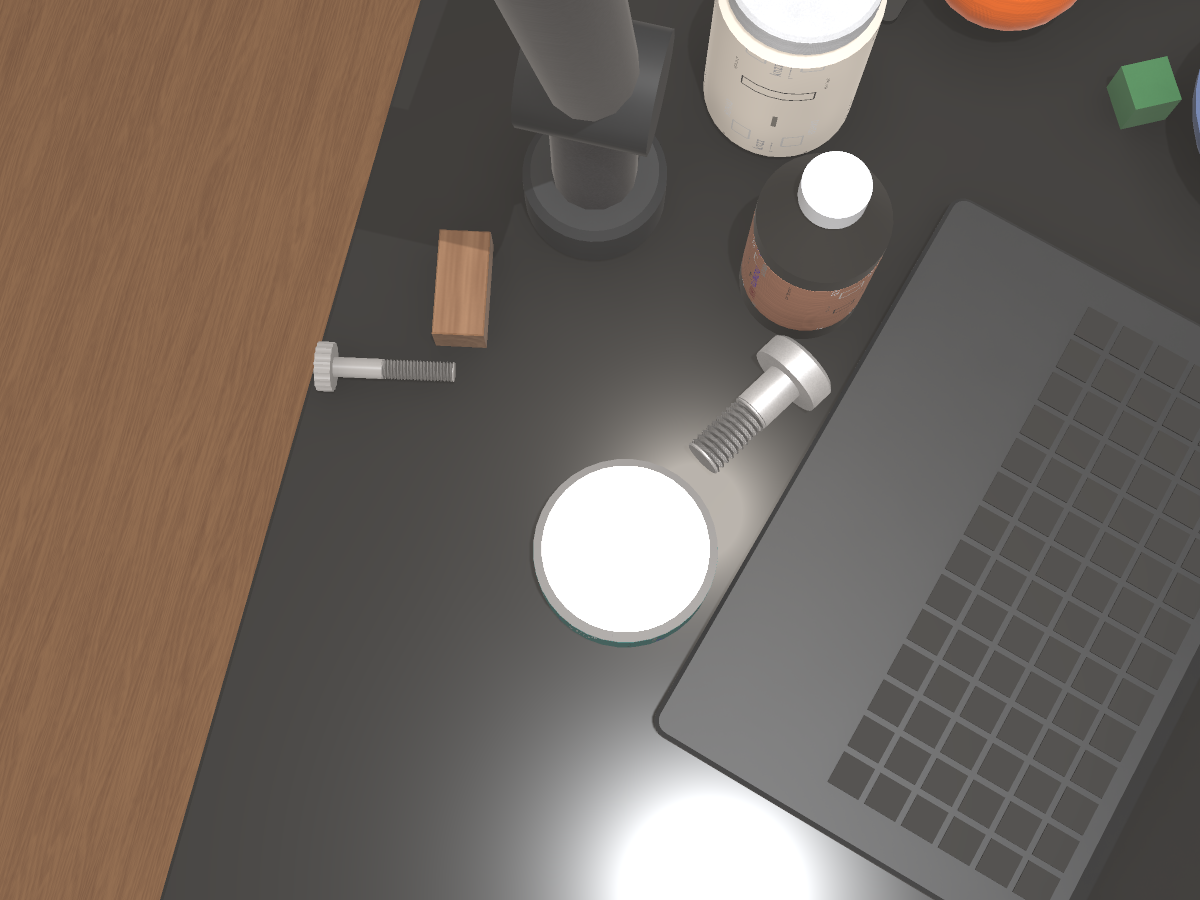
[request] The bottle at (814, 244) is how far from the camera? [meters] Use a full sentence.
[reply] From the viewpoint of this photo, the bottle at (814, 244) is 0.681 meters away.
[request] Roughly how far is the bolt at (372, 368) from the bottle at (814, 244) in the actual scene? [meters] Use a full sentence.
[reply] Going straight from the bolt at (372, 368) to the bottle at (814, 244) covers 0.222 meters.
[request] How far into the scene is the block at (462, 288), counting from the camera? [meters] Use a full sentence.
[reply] The image puts the block at (462, 288) at a depth of 0.763 meters.
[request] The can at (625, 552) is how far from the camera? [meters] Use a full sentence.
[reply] The range from the camera to the can at (625, 552) is 0.722 meters.
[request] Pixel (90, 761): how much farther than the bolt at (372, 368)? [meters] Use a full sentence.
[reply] With the bolt at (372, 368) set to zero depth, pixel (90, 761) sits at 0.633 meters.
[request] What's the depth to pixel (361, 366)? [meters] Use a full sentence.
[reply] Pixel (361, 366) sits 0.760 meters from the camera.
